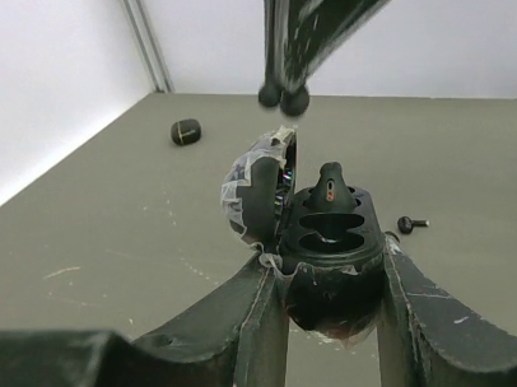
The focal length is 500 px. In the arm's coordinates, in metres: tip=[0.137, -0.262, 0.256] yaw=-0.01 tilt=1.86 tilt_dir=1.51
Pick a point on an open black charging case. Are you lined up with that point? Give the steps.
Open black charging case: at (329, 238)
Where the gripper would land if lowered straight down: (333, 247)
Error right in the picture: about 0.002 m
Error up in the picture: about -0.019 m
Picture right, in the arm's axes = (cos(yaw), sin(yaw)) = (cos(-0.01), sin(-0.01)) = (1.000, -0.010)
Picture up, in the arm's axes = (-sin(yaw), cos(yaw)) = (0.010, 1.000)
Move = error right * picture right + error up * picture up = 0.002 * (1.000, -0.010) + (-0.019) * (0.010, 1.000) = (0.002, -0.019) m
New position = tip + move = (0.137, -0.262) + (0.002, -0.019) = (0.139, -0.281) m
Distance to move = sqrt(0.002^2 + (-0.019)^2) = 0.019 m
Lined up (within 0.02 m)? 0.019 < 0.02, so yes
